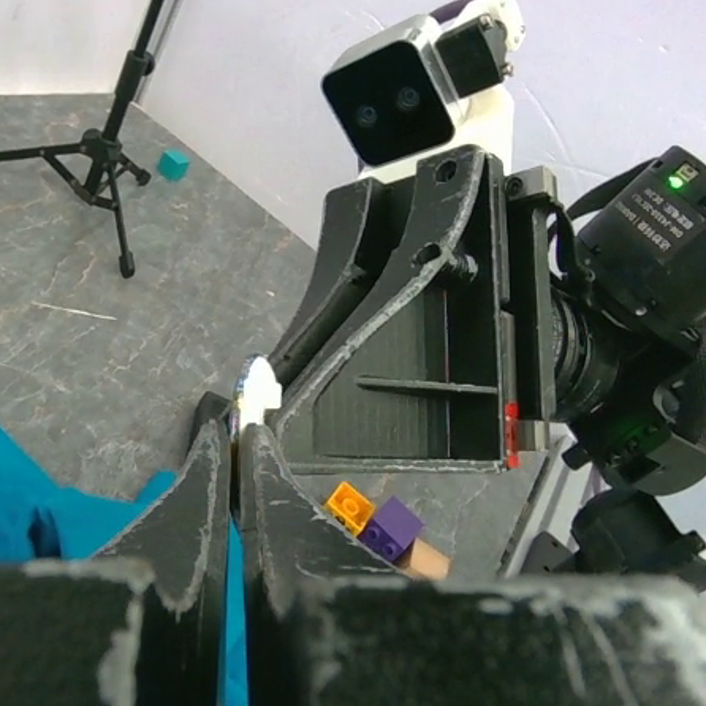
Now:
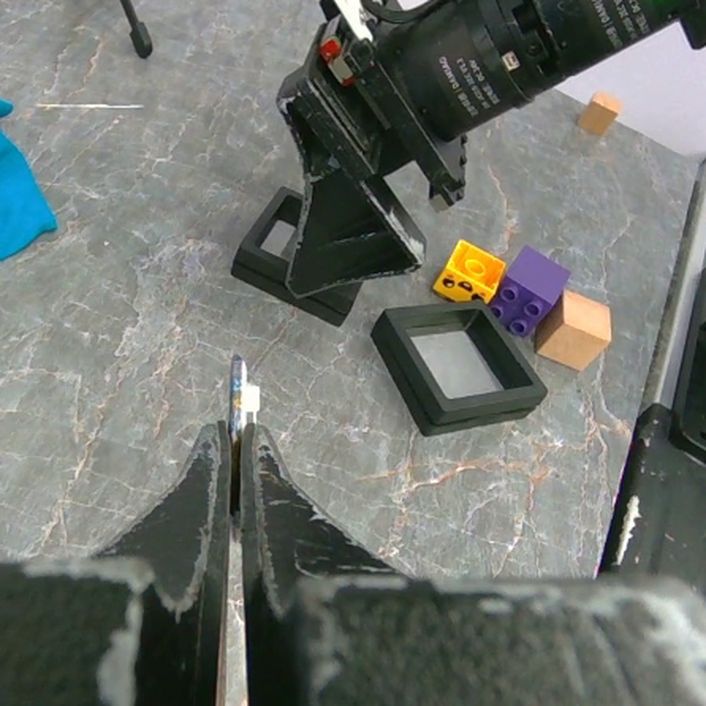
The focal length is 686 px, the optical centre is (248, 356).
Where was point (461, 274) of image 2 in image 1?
[338, 510]
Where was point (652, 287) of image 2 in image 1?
[493, 544]
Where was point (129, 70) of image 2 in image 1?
[111, 286]
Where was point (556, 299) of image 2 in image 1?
[407, 545]
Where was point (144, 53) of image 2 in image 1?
[127, 273]
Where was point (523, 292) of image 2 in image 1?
[383, 534]
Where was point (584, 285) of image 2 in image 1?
[438, 534]
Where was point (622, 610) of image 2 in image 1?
on the gripper
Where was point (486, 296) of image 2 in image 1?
[355, 532]
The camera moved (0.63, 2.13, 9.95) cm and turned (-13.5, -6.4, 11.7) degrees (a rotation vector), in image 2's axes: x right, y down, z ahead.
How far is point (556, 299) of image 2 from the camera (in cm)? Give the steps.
Match in image 1: (407, 545)
Lens distortion: small
With the camera's turn undone = (407, 545) rotated by (13.5, 6.4, -11.7) degrees = (503, 340)
Disparity in x = 503 - 556 = -53 px
Pixels from centre = 503 - 248 = 255 px
Depth = (focal length * move right - pixels from centre * move ahead) / disparity = (686 * 0.63 - 255 * 9.95) / (-53) = (432.18 - 2537.25) / (-53) = -2105.07 / (-53) = 39.7 cm
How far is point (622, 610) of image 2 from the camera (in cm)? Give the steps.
Match in image 1: it moves with the camera, so can't triangulate
Depth: about 3.2 cm
